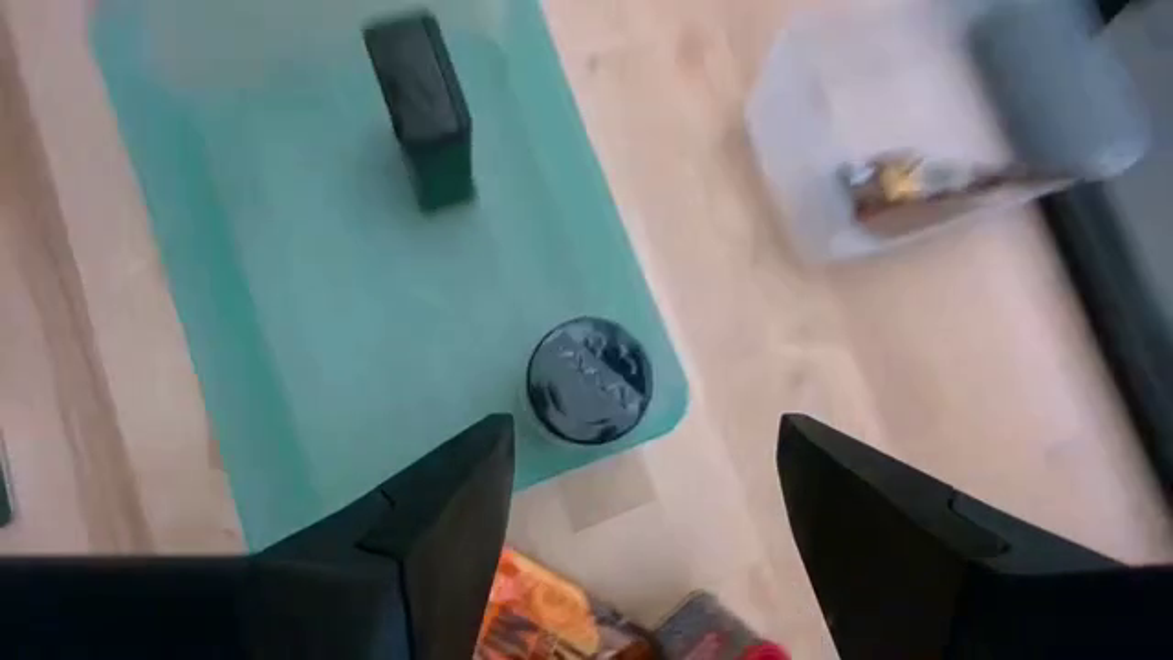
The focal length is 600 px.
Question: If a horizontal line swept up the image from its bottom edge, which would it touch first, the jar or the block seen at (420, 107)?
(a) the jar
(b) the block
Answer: a

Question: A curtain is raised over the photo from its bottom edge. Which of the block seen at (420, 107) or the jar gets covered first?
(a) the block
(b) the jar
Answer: b

